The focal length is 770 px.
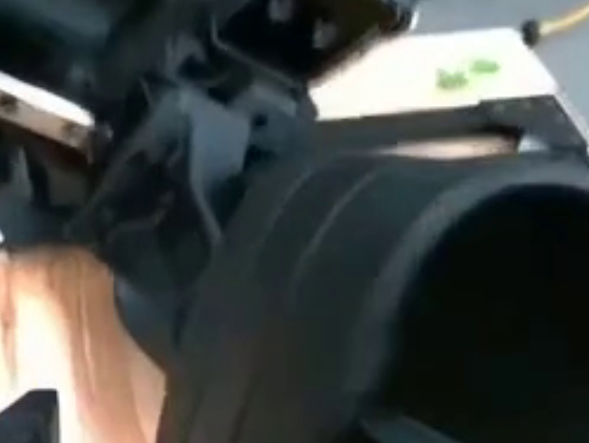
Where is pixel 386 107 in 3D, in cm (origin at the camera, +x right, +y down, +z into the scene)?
(6.8, -8.8, 64.4)

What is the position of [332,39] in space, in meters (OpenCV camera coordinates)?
(0.010, -0.056, 0.249)

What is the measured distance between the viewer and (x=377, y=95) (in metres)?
0.66

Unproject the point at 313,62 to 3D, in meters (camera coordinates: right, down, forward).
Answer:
(0.004, -0.049, 0.249)

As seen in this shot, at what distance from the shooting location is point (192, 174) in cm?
21.7

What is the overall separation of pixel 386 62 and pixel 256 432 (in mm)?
609

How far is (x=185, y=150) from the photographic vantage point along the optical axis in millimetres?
218

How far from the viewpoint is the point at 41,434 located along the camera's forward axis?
82 mm

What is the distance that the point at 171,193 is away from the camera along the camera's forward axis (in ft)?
0.73

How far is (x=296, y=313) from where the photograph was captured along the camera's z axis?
11.4cm

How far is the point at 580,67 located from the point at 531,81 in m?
1.67

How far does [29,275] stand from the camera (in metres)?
0.50

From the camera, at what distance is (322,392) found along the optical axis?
4.03 inches

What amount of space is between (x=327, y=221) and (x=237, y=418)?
3.4 centimetres

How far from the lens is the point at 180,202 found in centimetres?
22.1
